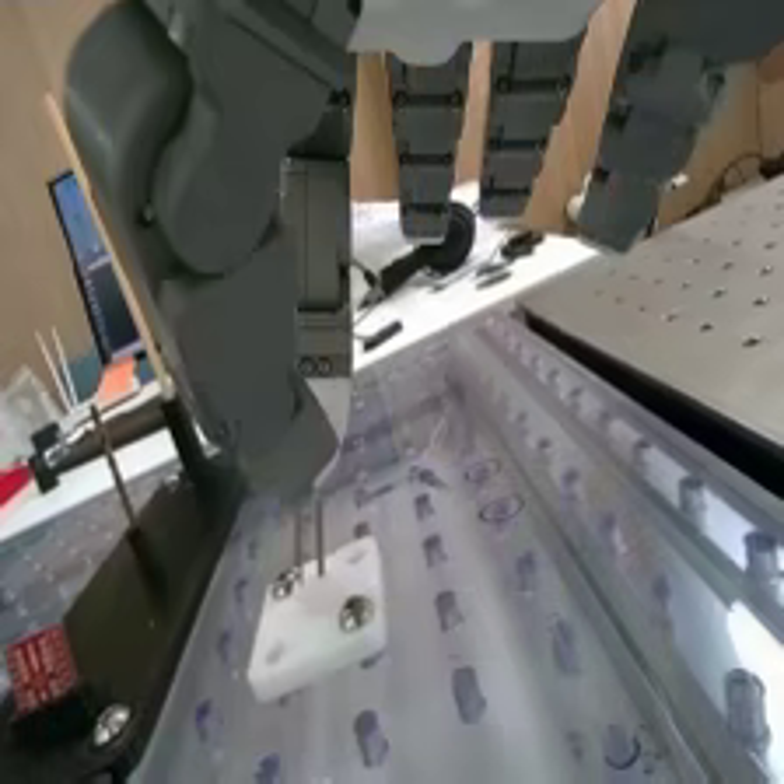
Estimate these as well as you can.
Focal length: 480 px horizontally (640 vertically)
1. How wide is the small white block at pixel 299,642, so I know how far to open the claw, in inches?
About 1.6 inches across.
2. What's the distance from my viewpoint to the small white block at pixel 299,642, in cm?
Approximately 13.7 centimetres.
